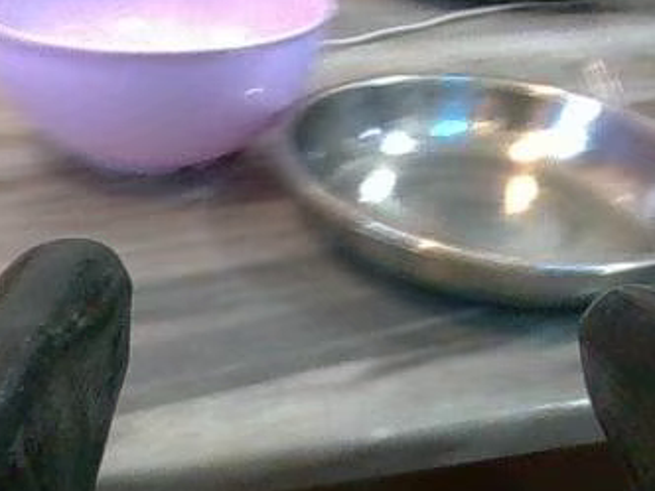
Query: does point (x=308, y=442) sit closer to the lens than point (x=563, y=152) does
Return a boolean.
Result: true
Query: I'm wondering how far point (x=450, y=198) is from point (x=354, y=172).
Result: 0.037 meters
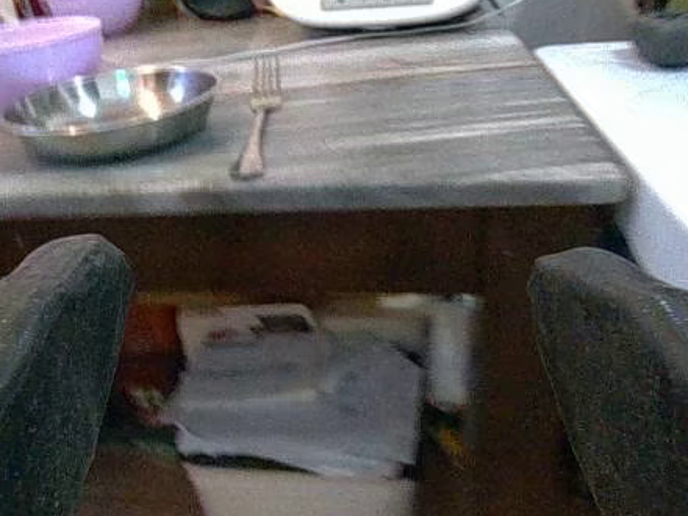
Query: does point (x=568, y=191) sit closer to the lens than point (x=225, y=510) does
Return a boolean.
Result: true
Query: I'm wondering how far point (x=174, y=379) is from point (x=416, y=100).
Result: 0.704 meters
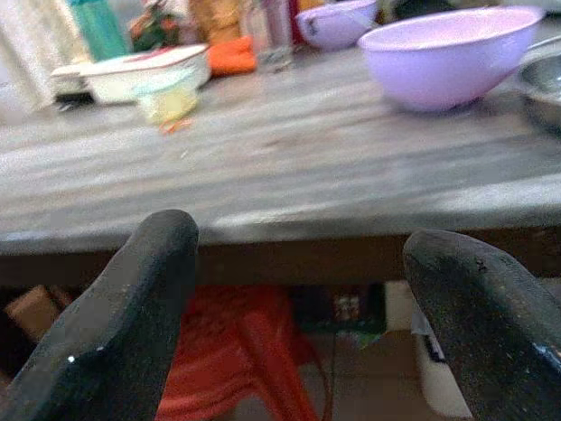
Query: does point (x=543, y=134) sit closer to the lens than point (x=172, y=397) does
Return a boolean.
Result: true
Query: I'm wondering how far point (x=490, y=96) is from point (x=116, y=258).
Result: 0.325 meters
